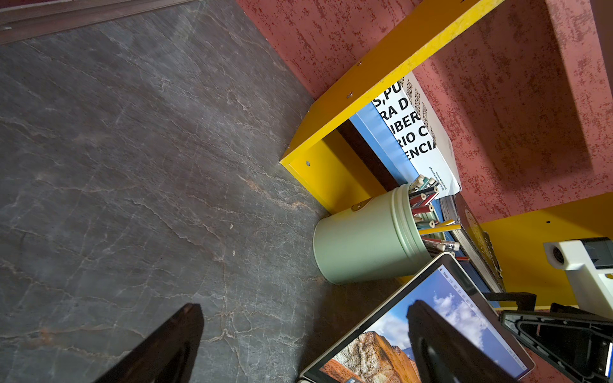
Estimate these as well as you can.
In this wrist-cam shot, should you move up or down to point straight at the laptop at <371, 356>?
Down
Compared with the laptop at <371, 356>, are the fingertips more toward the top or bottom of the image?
Top
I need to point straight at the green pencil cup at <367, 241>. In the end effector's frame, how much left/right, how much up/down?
3.2 in right / 3.6 in down
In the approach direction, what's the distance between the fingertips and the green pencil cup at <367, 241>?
6.1 in
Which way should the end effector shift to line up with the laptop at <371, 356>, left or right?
Right
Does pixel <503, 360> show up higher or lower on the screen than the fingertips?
Lower
